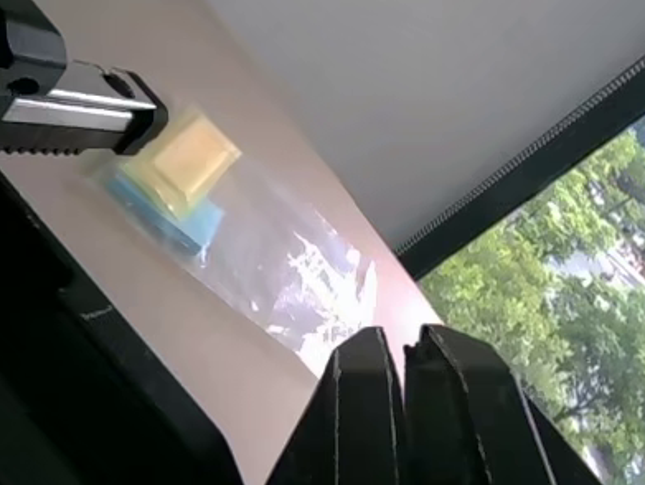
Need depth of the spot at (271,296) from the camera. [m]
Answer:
0.470m
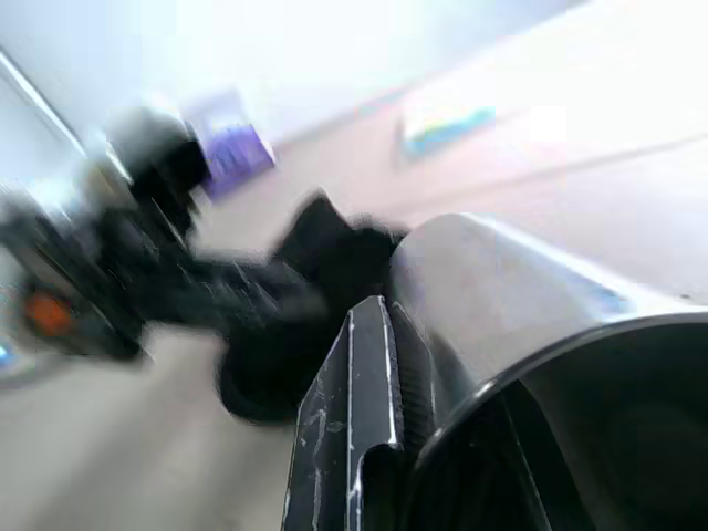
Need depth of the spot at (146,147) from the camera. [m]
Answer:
0.193m
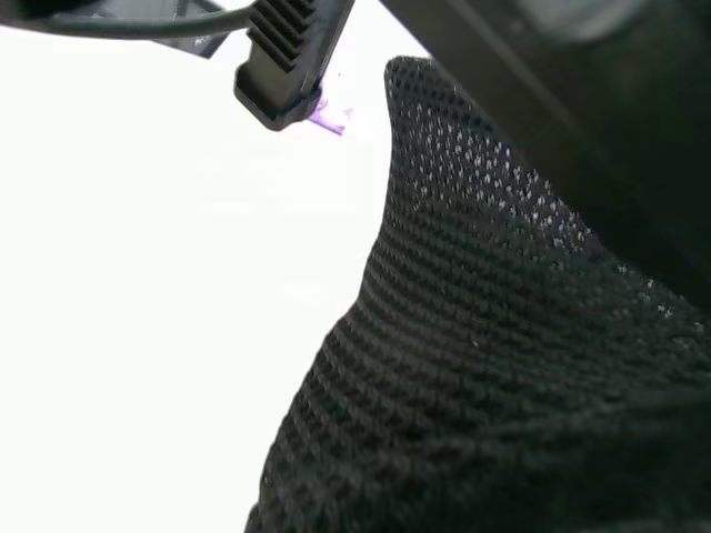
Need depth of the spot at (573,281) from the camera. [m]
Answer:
0.081m
